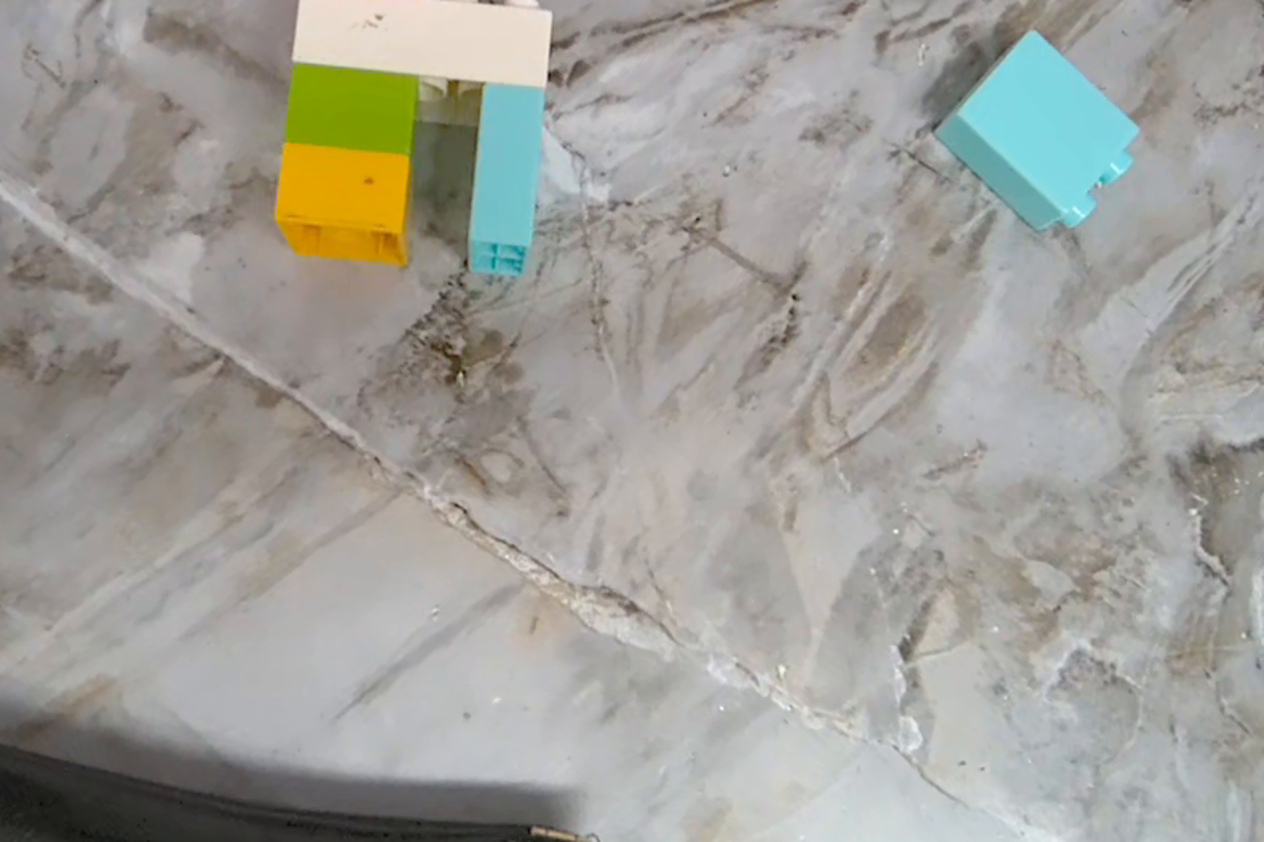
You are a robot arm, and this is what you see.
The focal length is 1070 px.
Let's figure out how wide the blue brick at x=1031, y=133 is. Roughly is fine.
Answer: 4 cm
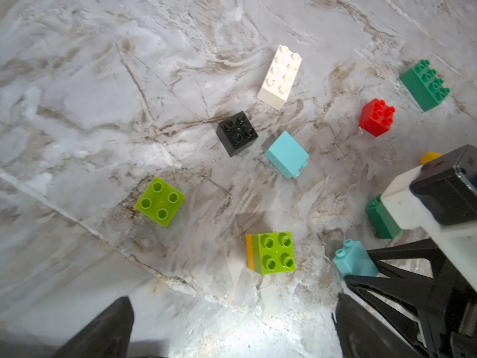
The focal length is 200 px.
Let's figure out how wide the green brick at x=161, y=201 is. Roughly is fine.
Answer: 3 cm
